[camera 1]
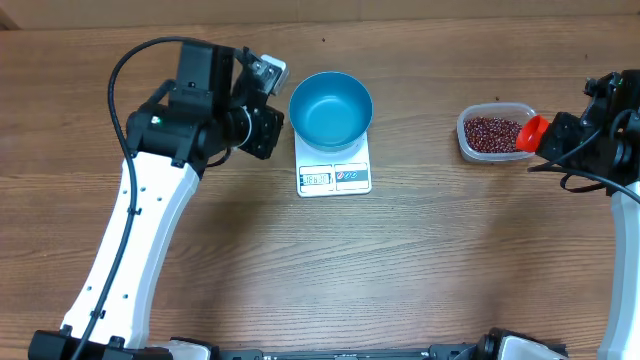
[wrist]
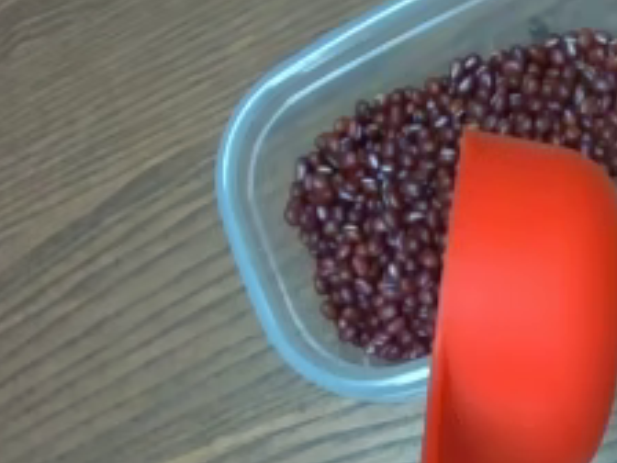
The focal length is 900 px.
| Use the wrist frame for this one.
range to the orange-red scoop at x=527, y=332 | 12 cm |
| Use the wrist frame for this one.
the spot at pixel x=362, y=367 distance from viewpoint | 27 cm |
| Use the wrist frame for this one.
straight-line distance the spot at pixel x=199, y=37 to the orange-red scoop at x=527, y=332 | 31 cm |
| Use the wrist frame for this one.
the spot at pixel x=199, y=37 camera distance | 40 cm |
